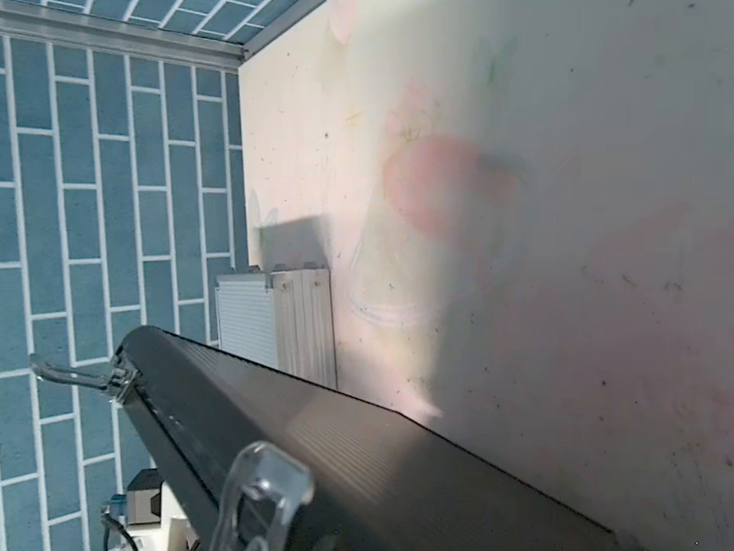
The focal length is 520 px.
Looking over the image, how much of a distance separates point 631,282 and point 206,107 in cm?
67.8

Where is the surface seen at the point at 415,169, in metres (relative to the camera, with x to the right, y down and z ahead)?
(0.042, -0.081, 0.418)

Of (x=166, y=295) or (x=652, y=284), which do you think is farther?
(x=166, y=295)

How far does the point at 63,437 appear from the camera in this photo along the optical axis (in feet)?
2.38

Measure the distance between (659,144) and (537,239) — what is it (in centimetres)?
9.4

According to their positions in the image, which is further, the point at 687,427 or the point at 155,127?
the point at 155,127

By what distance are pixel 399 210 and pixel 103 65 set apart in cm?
49.6

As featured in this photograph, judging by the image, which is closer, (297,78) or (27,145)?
(297,78)

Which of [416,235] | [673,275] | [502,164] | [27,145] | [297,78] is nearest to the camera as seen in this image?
[673,275]

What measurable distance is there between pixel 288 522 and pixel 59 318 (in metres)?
0.69

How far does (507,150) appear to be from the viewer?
329 millimetres

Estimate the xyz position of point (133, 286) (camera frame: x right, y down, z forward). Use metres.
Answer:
(-0.300, 0.011, 0.755)

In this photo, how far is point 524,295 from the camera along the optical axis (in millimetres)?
328

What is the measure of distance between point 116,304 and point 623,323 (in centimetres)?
66.6

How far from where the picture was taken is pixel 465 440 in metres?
0.39

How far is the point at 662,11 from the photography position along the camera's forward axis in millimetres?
232

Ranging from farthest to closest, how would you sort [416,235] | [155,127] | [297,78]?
[155,127] > [297,78] > [416,235]

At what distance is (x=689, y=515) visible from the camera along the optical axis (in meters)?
0.24

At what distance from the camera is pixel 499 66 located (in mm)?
330

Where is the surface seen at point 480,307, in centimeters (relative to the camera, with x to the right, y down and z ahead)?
(8.4, 2.1, 36.5)

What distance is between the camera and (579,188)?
28.4 cm

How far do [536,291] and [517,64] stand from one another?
13.7 cm

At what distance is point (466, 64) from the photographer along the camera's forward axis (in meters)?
0.36
